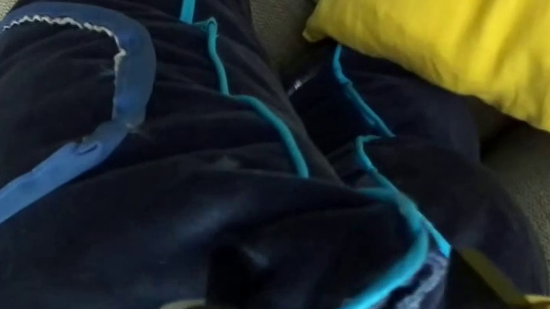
distance camera the pillow located at (529, 22)
Report lengths in cm.
The depth is 31.3 cm.
Does the camera see the spot at (264, 210) at a greater distance than the spot at (391, 69)?
nope
